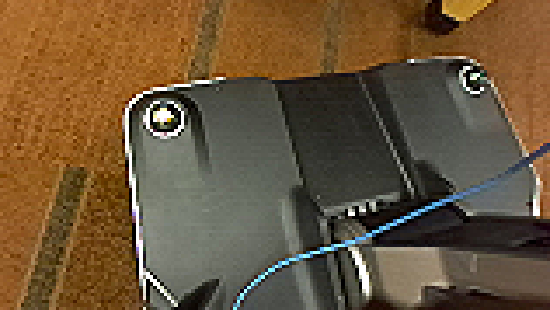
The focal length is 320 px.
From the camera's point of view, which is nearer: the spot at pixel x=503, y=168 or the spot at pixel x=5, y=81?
I'd say the spot at pixel x=503, y=168.
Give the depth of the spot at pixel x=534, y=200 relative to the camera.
The camera is 53.1 centimetres from the spot at pixel x=534, y=200.
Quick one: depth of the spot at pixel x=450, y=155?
Around 52.3 centimetres.
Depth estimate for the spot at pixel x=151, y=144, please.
I'd estimate 42.4 centimetres.
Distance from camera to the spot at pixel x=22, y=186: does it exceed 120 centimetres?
Nope
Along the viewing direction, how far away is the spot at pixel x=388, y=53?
Approximately 90.6 centimetres.
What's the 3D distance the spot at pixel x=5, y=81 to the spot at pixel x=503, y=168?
~97.7 centimetres
